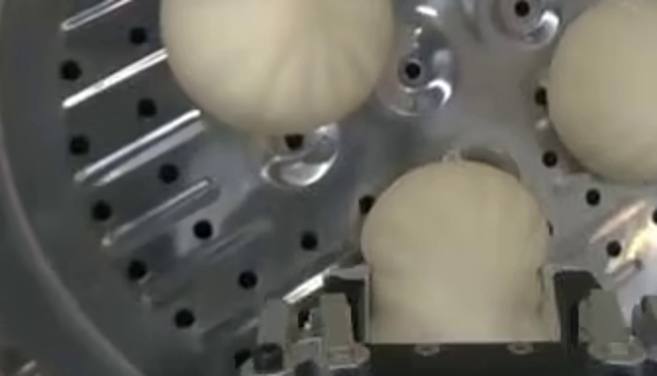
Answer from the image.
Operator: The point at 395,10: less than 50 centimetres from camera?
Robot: Yes.
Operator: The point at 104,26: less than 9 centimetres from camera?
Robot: No.
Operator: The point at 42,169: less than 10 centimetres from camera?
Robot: No.
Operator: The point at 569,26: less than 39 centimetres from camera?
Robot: Yes.
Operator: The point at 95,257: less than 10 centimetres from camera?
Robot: No.
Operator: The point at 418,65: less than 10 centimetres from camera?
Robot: No.
